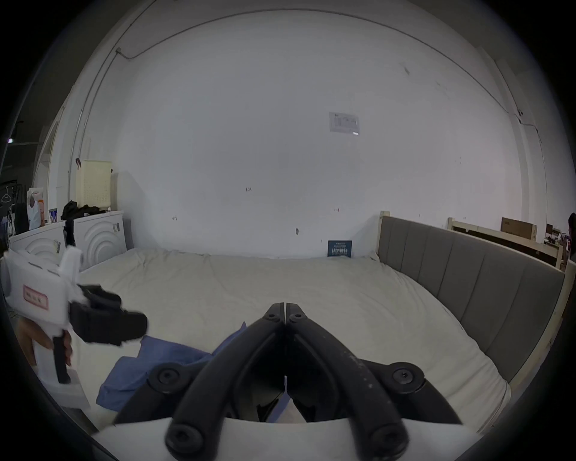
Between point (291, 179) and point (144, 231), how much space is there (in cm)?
139.2

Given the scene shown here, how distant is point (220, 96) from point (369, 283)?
1610mm

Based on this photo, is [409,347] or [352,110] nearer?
[409,347]

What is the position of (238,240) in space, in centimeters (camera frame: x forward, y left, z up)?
(118.9, 35.5, -7.1)

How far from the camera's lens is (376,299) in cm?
58.5

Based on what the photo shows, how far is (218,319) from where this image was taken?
1.589 ft

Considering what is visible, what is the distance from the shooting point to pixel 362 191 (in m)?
1.111

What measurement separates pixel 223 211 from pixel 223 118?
2.336ft

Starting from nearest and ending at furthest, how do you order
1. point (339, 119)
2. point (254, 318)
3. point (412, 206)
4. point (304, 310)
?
point (254, 318) < point (304, 310) < point (339, 119) < point (412, 206)

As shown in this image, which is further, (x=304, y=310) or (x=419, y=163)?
(x=419, y=163)

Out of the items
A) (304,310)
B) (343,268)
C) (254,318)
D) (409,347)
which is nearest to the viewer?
(409,347)

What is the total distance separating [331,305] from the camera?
580 mm

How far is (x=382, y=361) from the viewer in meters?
0.307

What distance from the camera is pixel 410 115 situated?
970 millimetres

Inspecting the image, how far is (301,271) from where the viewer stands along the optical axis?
90.6cm

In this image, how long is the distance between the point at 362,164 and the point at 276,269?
921mm

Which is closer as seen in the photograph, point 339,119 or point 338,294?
point 338,294

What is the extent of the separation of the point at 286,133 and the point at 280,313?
119.9 centimetres

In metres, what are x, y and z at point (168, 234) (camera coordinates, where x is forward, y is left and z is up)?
(1.200, 1.000, -0.033)

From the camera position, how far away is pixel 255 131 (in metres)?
1.051

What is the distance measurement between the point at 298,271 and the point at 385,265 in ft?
1.738

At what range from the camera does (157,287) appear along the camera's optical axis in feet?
1.982

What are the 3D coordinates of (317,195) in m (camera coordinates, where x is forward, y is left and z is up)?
(1.125, -0.200, 0.242)
